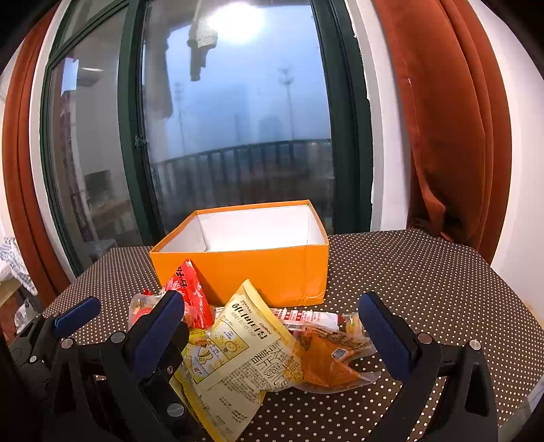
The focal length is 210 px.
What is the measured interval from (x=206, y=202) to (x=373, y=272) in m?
0.621

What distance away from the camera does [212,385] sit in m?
0.160

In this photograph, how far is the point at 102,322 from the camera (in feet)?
0.958

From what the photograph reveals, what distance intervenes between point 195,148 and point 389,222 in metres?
0.709

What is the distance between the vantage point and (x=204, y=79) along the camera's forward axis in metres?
0.573

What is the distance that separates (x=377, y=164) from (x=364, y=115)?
0.162m

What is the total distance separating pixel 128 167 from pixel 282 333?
785mm

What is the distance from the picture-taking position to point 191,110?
24.52 inches

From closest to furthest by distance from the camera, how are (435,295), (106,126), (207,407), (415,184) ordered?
(207,407) < (435,295) < (415,184) < (106,126)

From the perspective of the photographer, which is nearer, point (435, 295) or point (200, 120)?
point (435, 295)

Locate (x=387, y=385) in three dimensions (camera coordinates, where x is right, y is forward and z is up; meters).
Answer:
(0.140, 0.173, -0.185)

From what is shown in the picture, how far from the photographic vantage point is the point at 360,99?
508 millimetres

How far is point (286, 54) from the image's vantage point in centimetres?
52.6

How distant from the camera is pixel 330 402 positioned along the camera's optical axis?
172 mm

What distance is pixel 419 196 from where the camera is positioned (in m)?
0.500

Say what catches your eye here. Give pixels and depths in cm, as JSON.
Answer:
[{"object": "brown polka-dot tablecloth", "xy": [425, 272], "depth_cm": 35.3}]

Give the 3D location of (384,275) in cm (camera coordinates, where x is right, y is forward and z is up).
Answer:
(22.9, 37.5, -8.7)

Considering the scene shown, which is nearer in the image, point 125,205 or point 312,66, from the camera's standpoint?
point 312,66
